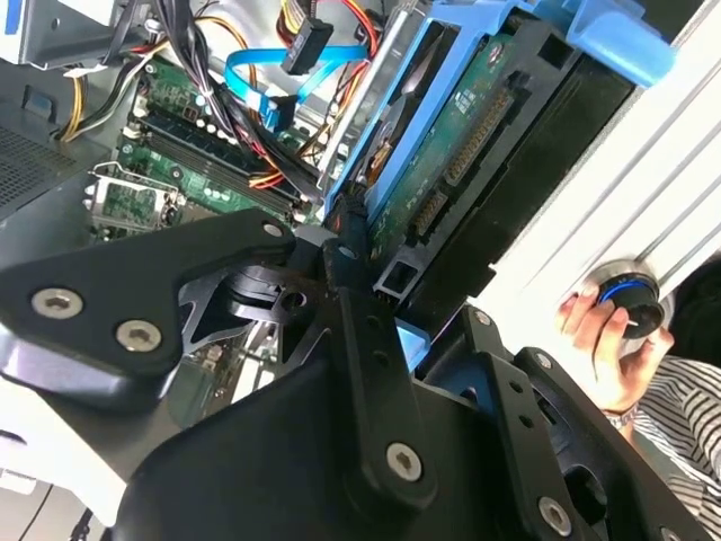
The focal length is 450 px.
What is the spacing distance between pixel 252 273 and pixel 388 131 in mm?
95

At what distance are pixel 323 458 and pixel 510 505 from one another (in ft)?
0.095

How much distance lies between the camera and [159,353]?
65mm

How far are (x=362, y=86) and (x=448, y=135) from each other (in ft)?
0.410

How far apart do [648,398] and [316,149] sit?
0.733m

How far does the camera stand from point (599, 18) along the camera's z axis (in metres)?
0.086

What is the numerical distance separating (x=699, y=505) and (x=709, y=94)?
58.2 centimetres

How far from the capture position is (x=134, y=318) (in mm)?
68

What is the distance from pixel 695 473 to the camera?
2.197 ft

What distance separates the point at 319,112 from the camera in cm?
36.8

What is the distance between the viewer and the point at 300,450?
0.065 metres

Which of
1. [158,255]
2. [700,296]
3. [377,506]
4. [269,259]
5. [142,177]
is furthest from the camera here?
[700,296]

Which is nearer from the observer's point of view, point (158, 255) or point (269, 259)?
point (158, 255)

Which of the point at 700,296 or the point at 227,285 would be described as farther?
the point at 700,296

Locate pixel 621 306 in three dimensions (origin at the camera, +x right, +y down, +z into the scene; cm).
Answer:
(24.6, 3.5, 41.5)

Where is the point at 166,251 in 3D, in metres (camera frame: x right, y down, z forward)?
(-0.036, -0.003, 0.084)

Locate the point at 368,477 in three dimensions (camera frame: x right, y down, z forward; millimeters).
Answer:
(1, 27, 58)

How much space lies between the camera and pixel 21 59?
0.211 metres

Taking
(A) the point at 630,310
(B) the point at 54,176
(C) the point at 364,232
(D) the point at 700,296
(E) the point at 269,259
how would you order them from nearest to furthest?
1. (E) the point at 269,259
2. (C) the point at 364,232
3. (B) the point at 54,176
4. (A) the point at 630,310
5. (D) the point at 700,296

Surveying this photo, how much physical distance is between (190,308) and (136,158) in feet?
1.123

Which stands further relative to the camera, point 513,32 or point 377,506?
point 513,32

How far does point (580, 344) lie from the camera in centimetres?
42.5

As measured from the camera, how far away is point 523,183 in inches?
4.25
